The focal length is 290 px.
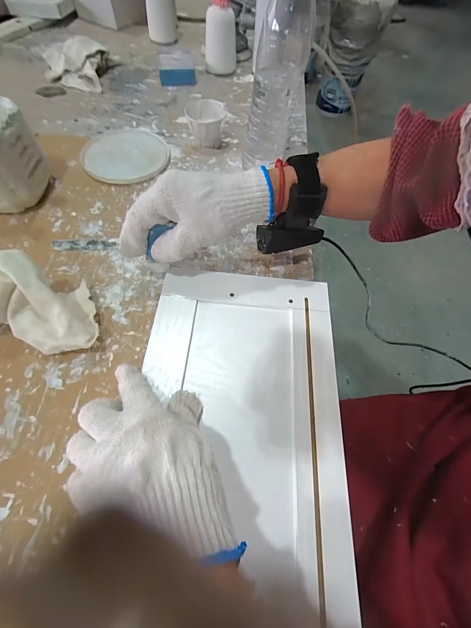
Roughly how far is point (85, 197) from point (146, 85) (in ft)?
1.16

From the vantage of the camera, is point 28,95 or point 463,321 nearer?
point 28,95

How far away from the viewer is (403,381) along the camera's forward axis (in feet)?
3.58

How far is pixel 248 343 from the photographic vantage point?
0.922 ft

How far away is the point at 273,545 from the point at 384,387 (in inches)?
41.09

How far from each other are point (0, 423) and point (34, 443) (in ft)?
0.12

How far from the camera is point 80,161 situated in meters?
0.43

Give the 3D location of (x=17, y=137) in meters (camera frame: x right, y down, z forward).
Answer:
(-0.251, -0.202, 0.340)

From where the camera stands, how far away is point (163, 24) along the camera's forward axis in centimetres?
66.9

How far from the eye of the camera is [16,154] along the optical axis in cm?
34.0

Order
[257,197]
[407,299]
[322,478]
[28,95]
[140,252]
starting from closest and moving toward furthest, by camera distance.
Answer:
[322,478]
[257,197]
[140,252]
[28,95]
[407,299]

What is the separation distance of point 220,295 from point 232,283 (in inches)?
0.81

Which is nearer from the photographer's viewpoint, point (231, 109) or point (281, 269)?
point (281, 269)

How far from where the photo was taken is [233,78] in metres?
0.62

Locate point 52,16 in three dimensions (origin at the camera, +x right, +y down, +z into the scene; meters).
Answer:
(-0.426, -0.688, 0.698)

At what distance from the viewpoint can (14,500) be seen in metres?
0.21

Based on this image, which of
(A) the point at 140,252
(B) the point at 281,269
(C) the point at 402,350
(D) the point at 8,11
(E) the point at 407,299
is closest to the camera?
(A) the point at 140,252

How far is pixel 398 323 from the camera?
122.1 centimetres

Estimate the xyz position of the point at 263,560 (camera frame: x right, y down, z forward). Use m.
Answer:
(0.020, 0.171, 0.193)

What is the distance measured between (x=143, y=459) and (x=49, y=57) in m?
0.79

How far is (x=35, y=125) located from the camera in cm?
49.4

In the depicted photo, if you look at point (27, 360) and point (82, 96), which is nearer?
point (27, 360)

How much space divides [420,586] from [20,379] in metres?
0.39
